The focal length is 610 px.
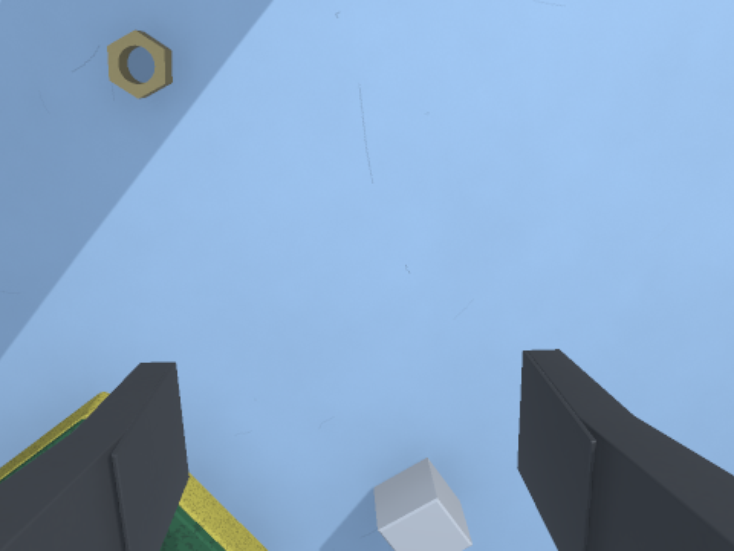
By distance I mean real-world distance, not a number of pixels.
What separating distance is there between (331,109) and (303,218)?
0.137ft

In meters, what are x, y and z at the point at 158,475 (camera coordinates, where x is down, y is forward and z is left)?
(0.032, 0.097, 0.034)

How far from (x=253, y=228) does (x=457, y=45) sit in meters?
0.10

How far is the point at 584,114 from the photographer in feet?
0.75

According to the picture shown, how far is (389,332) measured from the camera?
0.828 feet

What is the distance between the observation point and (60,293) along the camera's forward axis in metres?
0.24

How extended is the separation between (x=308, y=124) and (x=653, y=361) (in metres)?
0.17

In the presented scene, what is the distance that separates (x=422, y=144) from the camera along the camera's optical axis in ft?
0.75

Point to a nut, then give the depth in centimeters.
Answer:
(121, 66), 20.7 centimeters

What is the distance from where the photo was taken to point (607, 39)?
220 mm

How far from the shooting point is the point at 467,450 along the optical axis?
0.27m

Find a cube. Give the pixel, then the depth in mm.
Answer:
(421,511), 248 mm

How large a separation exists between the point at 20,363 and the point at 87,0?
5.76 inches

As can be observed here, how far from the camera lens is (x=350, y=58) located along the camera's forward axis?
21.7 centimetres

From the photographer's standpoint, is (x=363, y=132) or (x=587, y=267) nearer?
(x=363, y=132)

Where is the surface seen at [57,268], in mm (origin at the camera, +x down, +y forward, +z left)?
(-3, 236, 123)

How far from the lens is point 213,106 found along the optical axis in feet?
0.72
